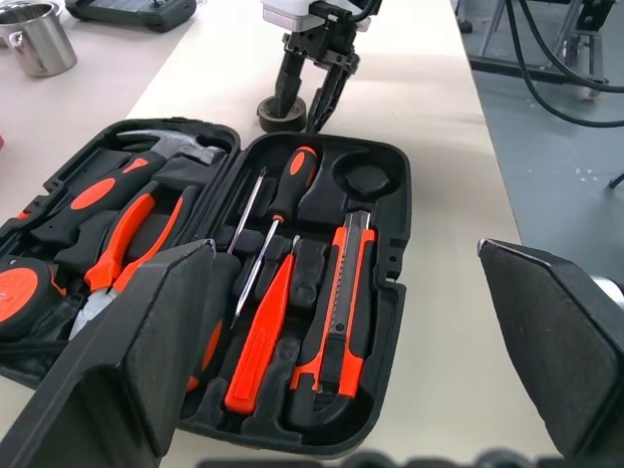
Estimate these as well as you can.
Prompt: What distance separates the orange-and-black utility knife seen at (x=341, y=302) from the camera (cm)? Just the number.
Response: 24.7

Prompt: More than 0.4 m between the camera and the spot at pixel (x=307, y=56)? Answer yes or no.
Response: no

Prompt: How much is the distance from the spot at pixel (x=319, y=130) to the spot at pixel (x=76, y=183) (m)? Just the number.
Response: 0.216

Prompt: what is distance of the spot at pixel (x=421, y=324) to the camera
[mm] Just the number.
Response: 251

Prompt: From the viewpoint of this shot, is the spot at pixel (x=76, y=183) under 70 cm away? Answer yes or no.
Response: yes

